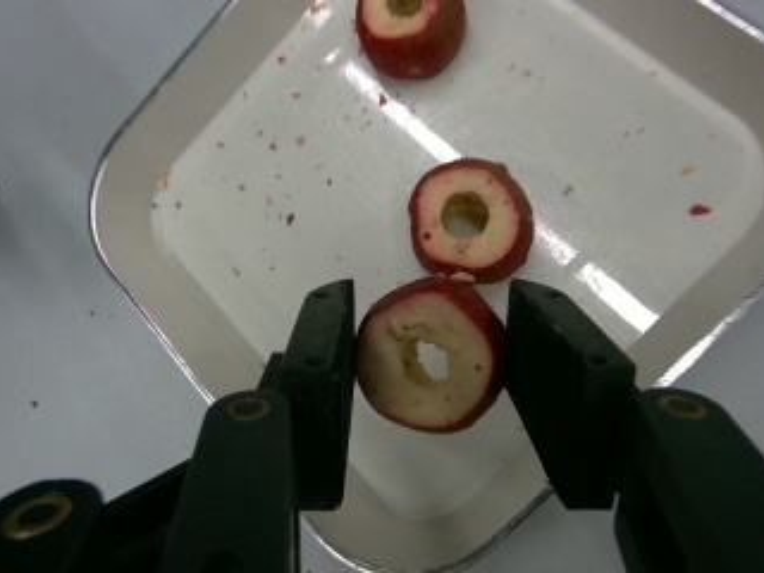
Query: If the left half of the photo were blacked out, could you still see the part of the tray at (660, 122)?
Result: yes
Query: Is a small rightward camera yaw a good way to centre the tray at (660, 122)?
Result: yes
